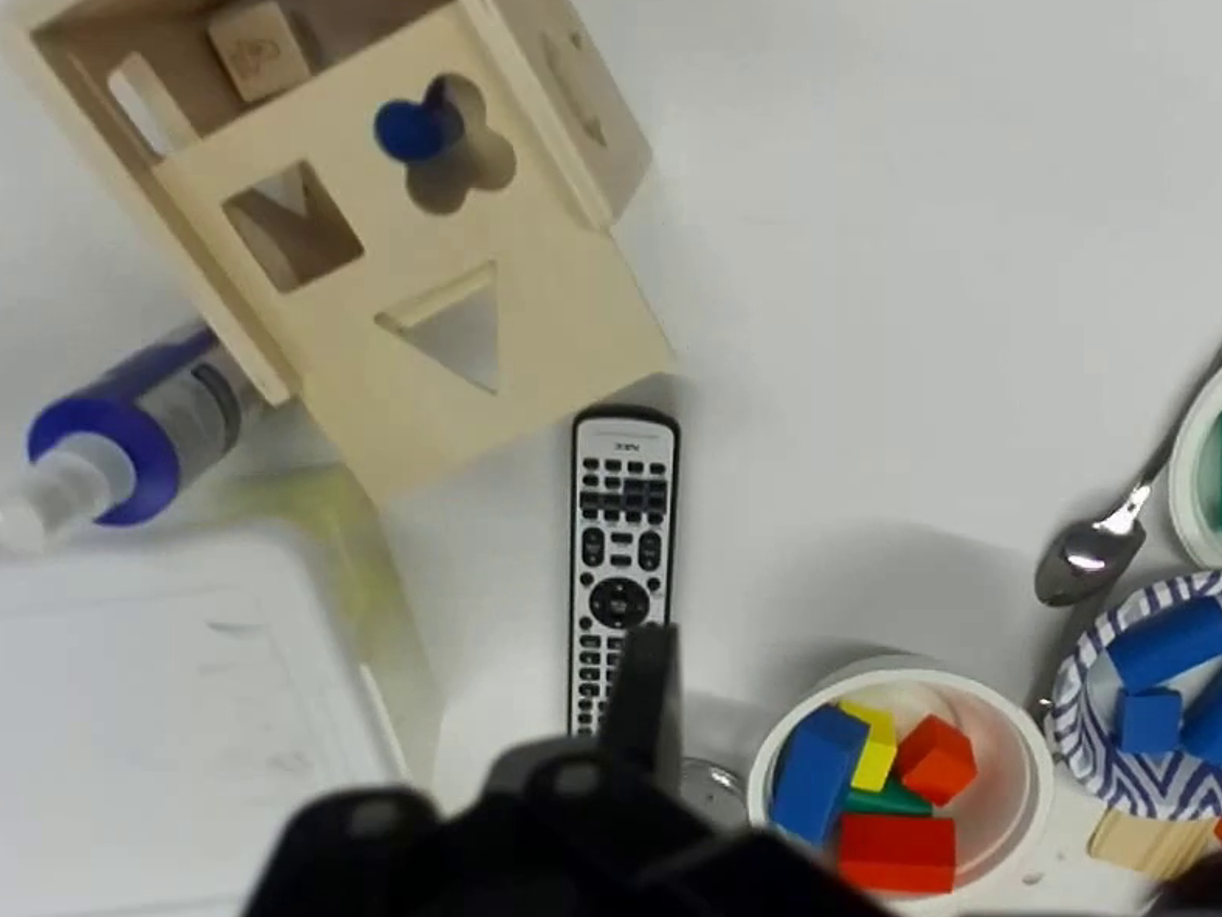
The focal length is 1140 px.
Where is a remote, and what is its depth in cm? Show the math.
Pixel: (624, 519)
Edge pixels: (564, 568), (674, 571)
Apparent size = √((674 − 564)² + (571 − 568)²) = 110 px
Actual size ≈ 5.3 cm
Distance from the camera = focal length × actual size ÷ apparent size = 1140 × 5.3 ÷ 110 = 54.9 cm
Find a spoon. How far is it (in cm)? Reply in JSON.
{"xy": [1095, 554], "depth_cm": 57.6}
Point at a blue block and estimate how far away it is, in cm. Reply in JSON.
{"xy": [818, 773], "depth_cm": 55.7}
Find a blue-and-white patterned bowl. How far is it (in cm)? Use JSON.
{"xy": [1173, 793], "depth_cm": 61.3}
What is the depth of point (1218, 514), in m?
0.568
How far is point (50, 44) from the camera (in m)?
0.341
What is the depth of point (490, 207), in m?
0.376
